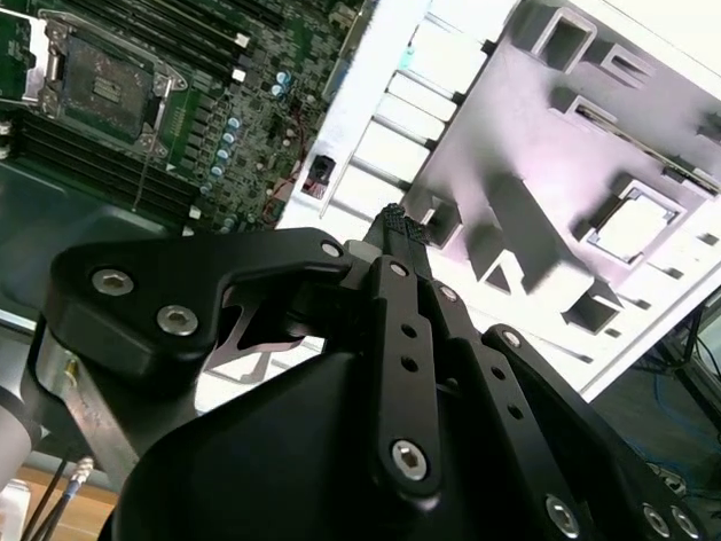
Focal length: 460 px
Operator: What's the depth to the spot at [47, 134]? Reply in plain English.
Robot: Seen from the camera, the spot at [47, 134] lies at a depth of 341 millimeters.
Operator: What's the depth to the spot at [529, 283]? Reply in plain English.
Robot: Seen from the camera, the spot at [529, 283] lies at a depth of 265 millimeters.
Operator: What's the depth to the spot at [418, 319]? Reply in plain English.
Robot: Seen from the camera, the spot at [418, 319] lies at a depth of 100 millimeters.
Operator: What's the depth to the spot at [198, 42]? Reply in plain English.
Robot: Seen from the camera, the spot at [198, 42] lies at a depth of 306 millimeters.
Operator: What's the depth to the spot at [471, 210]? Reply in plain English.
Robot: Seen from the camera, the spot at [471, 210] lies at a depth of 384 millimeters.
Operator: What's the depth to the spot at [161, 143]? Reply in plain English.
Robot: Seen from the camera, the spot at [161, 143] lies at a depth of 345 millimeters.
